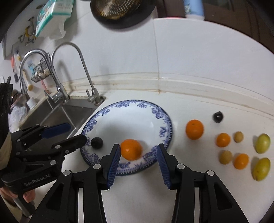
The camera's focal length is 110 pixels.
Input: At what distance from the camera does the surface at [142, 197] appear?
Output: 13.4 cm
Input: Tell me the distance from the viewpoint to the white counter located at [196, 106].
Output: 27.1 cm
Input: What's the distance from my viewpoint to the dark plum located at [218, 117]?
Output: 20.2 cm
Input: What's the camera's distance to the surface at [156, 41]?
Output: 24.9 cm
Input: The white counter located at [196, 106] and the surface at [142, 197]: distance?
Output: 26.6 cm
Input: camera to the surface at [118, 119] distance pls
Output: 27.2 cm
Input: What depth does the camera see the surface at [197, 43] at?
Output: 20.4 cm
Input: Give an estimate of the distance between the dark plum located at [218, 117] and the surface at [142, 69].
Output: 27.8 cm
